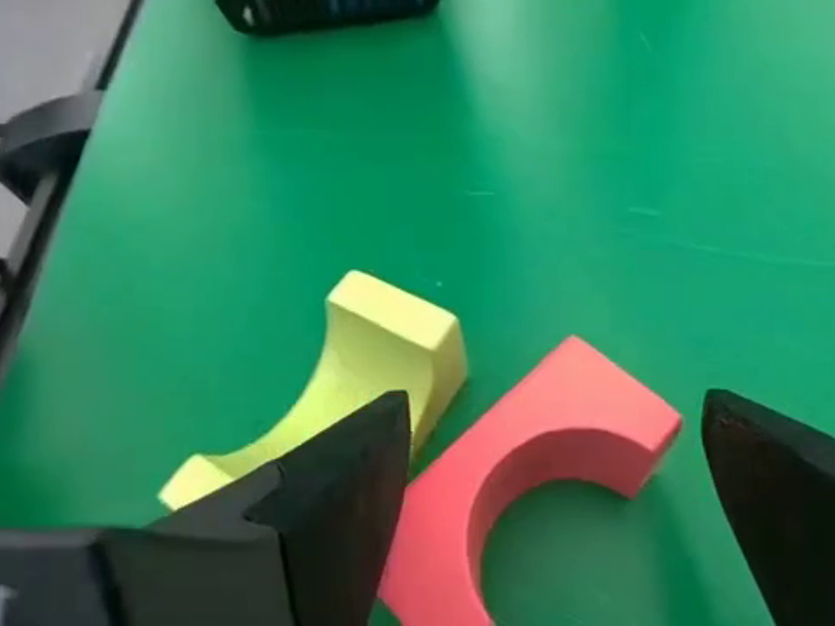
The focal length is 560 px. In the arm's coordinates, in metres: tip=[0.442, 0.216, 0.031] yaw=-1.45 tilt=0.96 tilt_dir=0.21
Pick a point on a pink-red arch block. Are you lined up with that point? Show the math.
Pink-red arch block: pixel (524, 470)
Going straight down, the gripper lands at: (554, 408)
Error right in the image: about -0.007 m
Error up in the image: about -0.008 m
Image right, in the arm's axes = (cos(yaw), sin(yaw)) = (cos(-1.45), sin(-1.45)) = (0.121, -0.993)
Image up, in the arm's axes = (-sin(yaw), cos(yaw)) = (0.993, 0.121)
Move = error right * image right + error up * image up = -0.007 * (0.121, -0.993) + (-0.008) * (0.993, 0.121) = (-0.009, 0.006) m
Target = tip + move = (0.442, 0.216) + (-0.009, 0.006) = (0.433, 0.222) m
Length of the move = sqrt((-0.009)^2 + 0.006^2) = 0.011 m
Lined up (within 0.02 m)? 0.011 < 0.02, so yes
